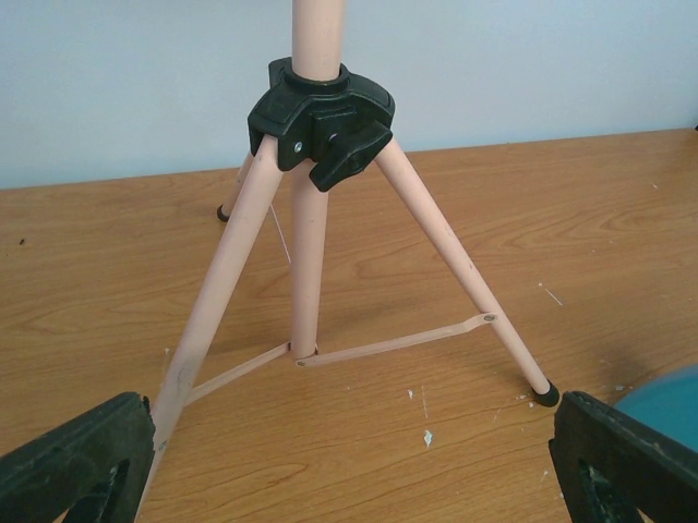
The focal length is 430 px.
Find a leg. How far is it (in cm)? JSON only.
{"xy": [309, 201], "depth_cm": 21.1}
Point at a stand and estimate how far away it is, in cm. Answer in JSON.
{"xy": [321, 122], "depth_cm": 16.0}
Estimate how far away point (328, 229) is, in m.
0.489
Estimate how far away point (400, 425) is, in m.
0.347
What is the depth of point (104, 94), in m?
0.447
